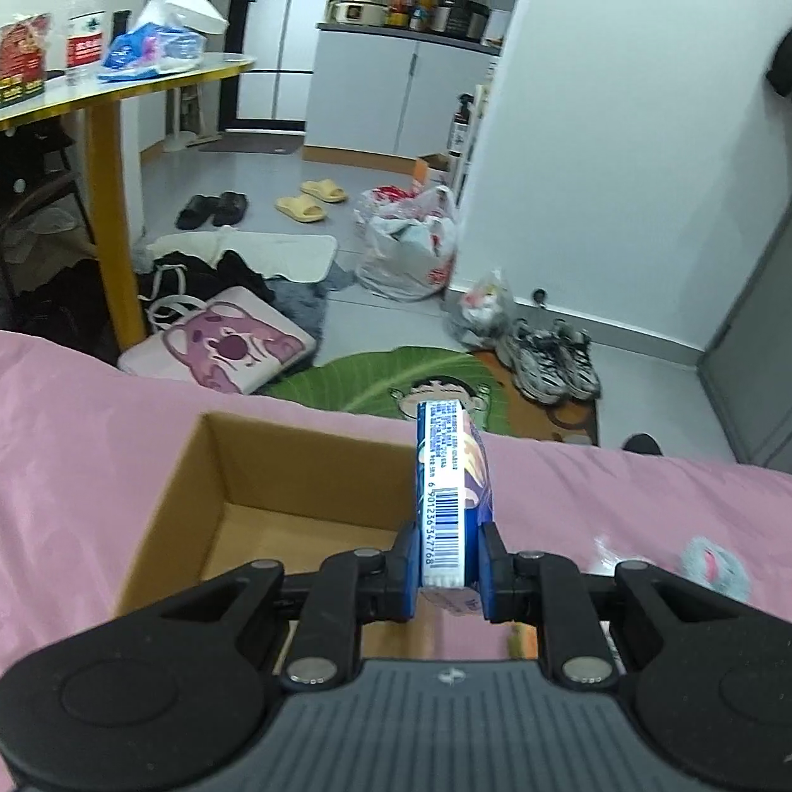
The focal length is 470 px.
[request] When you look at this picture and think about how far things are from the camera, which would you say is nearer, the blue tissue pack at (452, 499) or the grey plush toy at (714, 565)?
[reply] the blue tissue pack
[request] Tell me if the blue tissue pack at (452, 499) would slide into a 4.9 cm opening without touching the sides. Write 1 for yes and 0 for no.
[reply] 1
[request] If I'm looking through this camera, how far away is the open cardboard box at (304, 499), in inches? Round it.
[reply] about 12 in
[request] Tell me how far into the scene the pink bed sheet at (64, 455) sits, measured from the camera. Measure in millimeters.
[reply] about 304 mm
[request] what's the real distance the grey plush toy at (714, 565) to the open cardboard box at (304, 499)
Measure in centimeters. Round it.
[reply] about 31 cm
